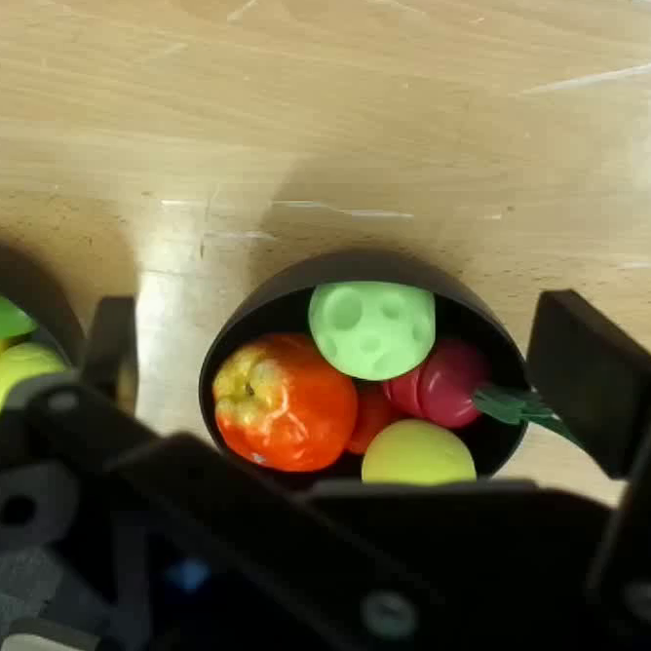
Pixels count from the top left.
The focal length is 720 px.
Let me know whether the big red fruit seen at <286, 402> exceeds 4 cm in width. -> yes
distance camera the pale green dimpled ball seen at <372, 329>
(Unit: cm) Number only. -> 35.5
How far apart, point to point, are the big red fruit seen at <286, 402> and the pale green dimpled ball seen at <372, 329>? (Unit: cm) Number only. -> 5.7
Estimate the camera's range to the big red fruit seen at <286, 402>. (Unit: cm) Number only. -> 36.3
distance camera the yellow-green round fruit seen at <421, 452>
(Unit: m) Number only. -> 0.372
